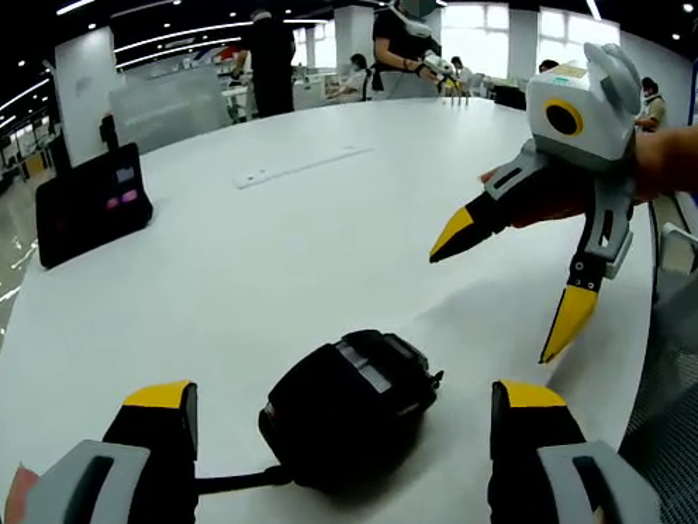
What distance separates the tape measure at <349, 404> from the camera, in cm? 10.4
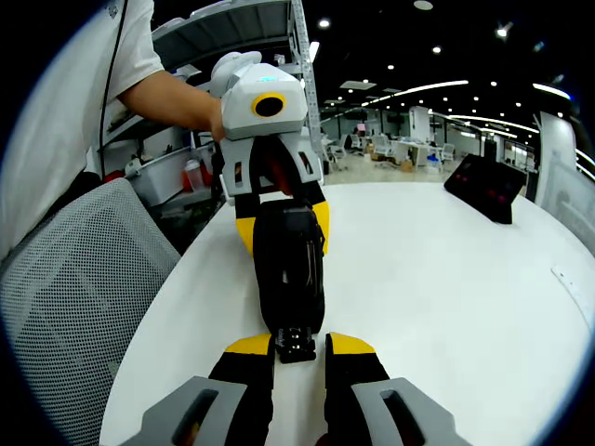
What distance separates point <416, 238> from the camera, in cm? 23.9
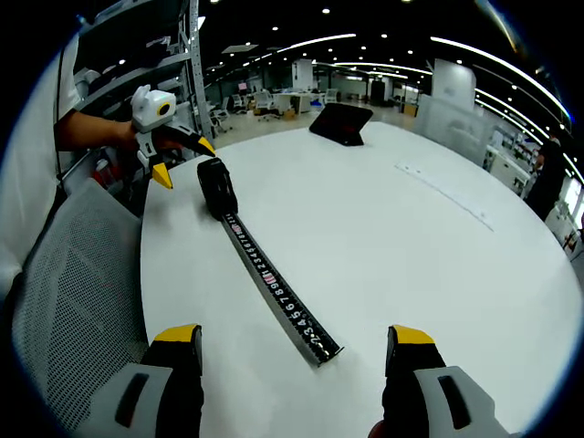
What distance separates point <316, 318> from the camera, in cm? 17.7
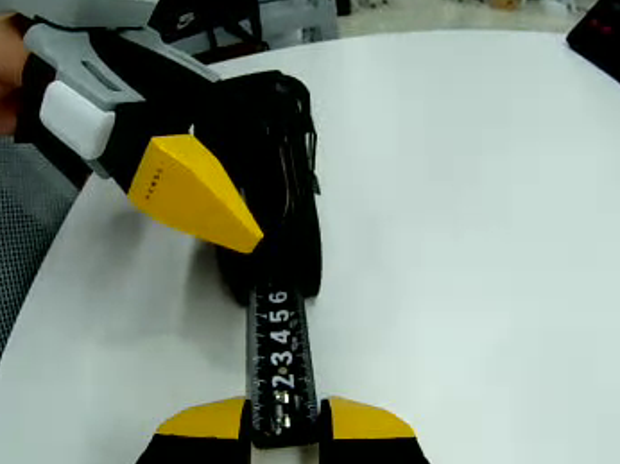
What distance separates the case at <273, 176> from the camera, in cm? 15.4
